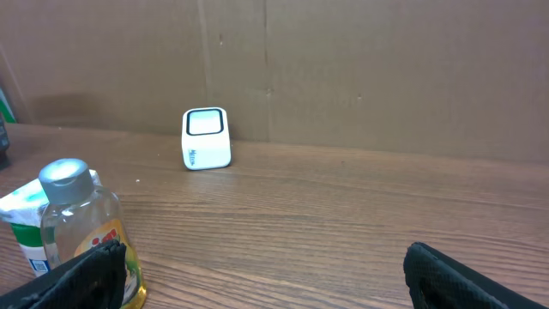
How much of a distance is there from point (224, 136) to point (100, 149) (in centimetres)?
32.1

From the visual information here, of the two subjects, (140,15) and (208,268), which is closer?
(208,268)

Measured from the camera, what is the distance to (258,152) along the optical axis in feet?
1.998

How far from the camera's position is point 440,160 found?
55.4 centimetres

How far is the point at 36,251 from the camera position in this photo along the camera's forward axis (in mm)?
271

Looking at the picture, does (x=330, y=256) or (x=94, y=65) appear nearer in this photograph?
(x=330, y=256)

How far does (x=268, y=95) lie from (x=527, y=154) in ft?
1.728

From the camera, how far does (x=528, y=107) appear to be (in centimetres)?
50.1

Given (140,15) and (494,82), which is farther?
(140,15)

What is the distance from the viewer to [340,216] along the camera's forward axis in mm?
403

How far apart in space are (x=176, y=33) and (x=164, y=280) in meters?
0.511

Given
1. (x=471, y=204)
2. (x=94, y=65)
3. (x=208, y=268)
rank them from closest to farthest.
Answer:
(x=208, y=268) → (x=471, y=204) → (x=94, y=65)

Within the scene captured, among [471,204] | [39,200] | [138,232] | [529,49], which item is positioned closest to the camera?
[39,200]

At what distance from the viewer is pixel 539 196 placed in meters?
0.436

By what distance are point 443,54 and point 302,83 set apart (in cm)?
26.2

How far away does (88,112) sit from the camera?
763mm

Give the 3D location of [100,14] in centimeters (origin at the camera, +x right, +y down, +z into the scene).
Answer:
(-39.4, -32.0, 63.4)

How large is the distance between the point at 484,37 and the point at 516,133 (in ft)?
0.643

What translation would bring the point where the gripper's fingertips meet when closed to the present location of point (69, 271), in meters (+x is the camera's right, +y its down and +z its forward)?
(-0.051, -0.005, -0.025)

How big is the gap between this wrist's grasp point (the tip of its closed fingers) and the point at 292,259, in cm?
25.7

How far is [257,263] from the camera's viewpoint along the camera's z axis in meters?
0.327

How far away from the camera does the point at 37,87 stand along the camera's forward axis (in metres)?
0.773

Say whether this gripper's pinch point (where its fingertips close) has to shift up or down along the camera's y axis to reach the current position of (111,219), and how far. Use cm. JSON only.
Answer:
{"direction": "down", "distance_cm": 2.1}

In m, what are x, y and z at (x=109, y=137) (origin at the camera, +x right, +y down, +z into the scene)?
(-0.413, -0.040, 0.703)

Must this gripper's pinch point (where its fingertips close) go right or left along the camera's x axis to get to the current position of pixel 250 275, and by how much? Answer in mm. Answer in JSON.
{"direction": "left", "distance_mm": 25}

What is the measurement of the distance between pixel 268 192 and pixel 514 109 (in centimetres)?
47.8

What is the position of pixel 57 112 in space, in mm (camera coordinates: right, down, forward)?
(-615, -116, 791)
